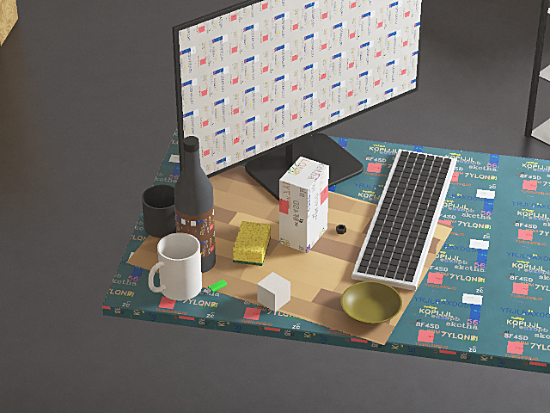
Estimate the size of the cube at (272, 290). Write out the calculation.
Actual span ≈ 7.2 cm
Edges: (259, 282), (289, 301)
Span in the image = sqrt((289 - 259)^2 + (301 - 282)^2) = 36 px
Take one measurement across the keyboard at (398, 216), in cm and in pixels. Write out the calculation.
Actual span ≈ 13.1 cm
Edges: (375, 209), (434, 228)
Span in the image = sqrt((434 - 375)^2 + (228 - 209)^2) = 62 px
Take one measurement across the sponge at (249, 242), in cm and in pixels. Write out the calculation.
Actual span ≈ 6.4 cm
Edges: (235, 241), (267, 245)
Span in the image = sqrt((267 - 235)^2 + (245 - 241)^2) = 32 px
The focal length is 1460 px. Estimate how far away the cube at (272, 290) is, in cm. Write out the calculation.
Depth = focal length * actual span / span in the image = 1460 * 7.2 / 36 = 292.0 cm
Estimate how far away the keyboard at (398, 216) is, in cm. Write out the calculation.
Depth = focal length * actual span / span in the image = 1460 * 13.1 / 62 = 308.5 cm
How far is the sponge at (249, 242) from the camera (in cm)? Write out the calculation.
Depth = focal length * actual span / span in the image = 1460 * 6.4 / 32 = 292.0 cm
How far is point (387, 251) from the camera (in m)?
2.94
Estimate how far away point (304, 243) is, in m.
2.94
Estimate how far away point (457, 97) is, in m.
4.62
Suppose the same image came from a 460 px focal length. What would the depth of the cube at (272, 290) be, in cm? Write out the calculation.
Depth = focal length * actual span / span in the image = 460 * 7.2 / 36 = 92.0 cm
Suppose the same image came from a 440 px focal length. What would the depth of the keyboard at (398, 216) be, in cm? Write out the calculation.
Depth = focal length * actual span / span in the image = 440 * 13.1 / 62 = 93.0 cm
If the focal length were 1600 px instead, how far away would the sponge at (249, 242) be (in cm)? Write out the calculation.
Depth = focal length * actual span / span in the image = 1600 * 6.4 / 32 = 320.0 cm
